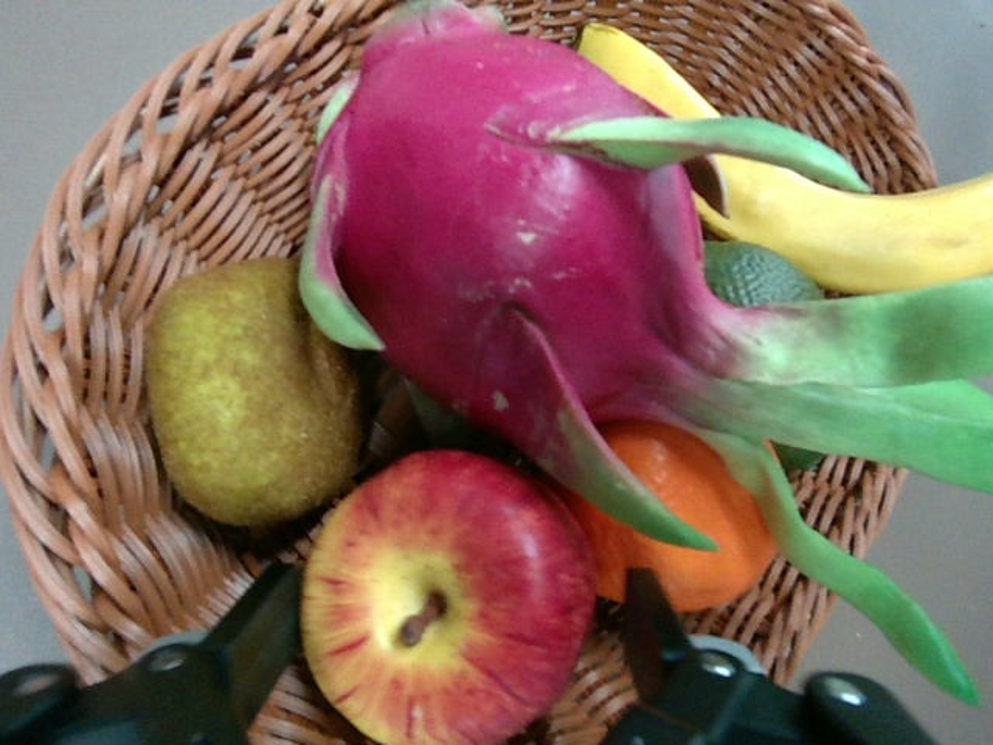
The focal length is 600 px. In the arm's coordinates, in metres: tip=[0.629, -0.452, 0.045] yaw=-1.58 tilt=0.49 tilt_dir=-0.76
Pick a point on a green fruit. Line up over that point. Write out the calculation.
Green fruit: pixel (253, 391)
Spot straight below the gripper: (463, 606)
Offset right in the image ≈ -0.056 m
Offset up in the image ≈ 0.050 m
Image right, in the arm's axes = (cos(yaw), sin(yaw)) = (cos(-1.58), sin(-1.58)) = (-0.009, -1.000)
Image up, in the arm's axes = (-sin(yaw), cos(yaw)) = (1.000, -0.009)
Move = offset right * image right + offset up * image up = -0.056 * (-0.009, -1.000) + 0.050 * (1.000, -0.009) = (0.051, 0.056) m
New position = tip + move = (0.629, -0.452) + (0.051, 0.056) = (0.680, -0.396) m
Length of the move = sqrt(0.051^2 + 0.056^2) = 0.076 m
Already lined up (within 0.02 m)? 0.076 >= 0.02, so no
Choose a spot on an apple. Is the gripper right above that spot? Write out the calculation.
Apple: pixel (446, 612)
Spot straight below the gripper: (463, 606)
Offset right in the image ≈ -0.013 m
Offset up in the image ≈ 0.002 m
Image right, in the arm's axes = (cos(yaw), sin(yaw)) = (cos(-1.58), sin(-1.58)) = (-0.009, -1.000)
Image up, in the arm's axes = (-sin(yaw), cos(yaw)) = (1.000, -0.009)
Move = offset right * image right + offset up * image up = -0.013 * (-0.009, -1.000) + 0.002 * (1.000, -0.009) = (0.002, 0.013) m
New position = tip + move = (0.629, -0.452) + (0.002, 0.013) = (0.631, -0.439) m
Length of the move = sqrt(0.002^2 + 0.013^2) = 0.013 m
Lined up (within 0.02 m)? 0.013 < 0.02, so yes
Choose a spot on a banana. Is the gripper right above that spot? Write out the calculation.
Banana: pixel (860, 244)
Spot straight below the gripper: (463, 606)
Offset right in the image ≈ 0.147 m
Offset up in the image ≈ 0.121 m
Image right, in the arm's axes = (cos(yaw), sin(yaw)) = (cos(-1.58), sin(-1.58)) = (-0.009, -1.000)
Image up, in the arm's axes = (-sin(yaw), cos(yaw)) = (1.000, -0.009)
Move = offset right * image right + offset up * image up = 0.147 * (-0.009, -1.000) + 0.121 * (1.000, -0.009) = (0.120, -0.148) m
New position = tip + move = (0.629, -0.452) + (0.120, -0.148) = (0.749, -0.600) m
Length of the move = sqrt(0.120^2 + (-0.148)^2) = 0.191 m
Lined up (within 0.02 m)? 0.191 >= 0.02, so no
